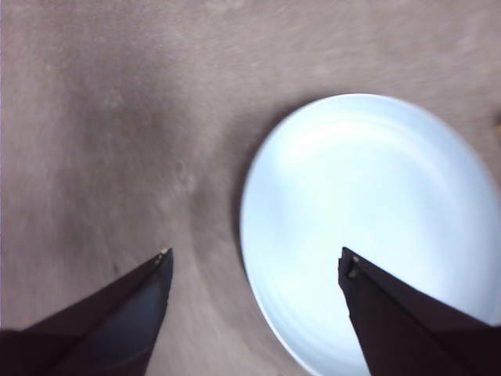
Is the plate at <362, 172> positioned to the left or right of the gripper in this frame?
right
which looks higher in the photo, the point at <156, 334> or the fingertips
the fingertips
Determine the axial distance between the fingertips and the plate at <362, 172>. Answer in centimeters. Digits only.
14.2
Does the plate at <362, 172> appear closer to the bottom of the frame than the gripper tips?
no
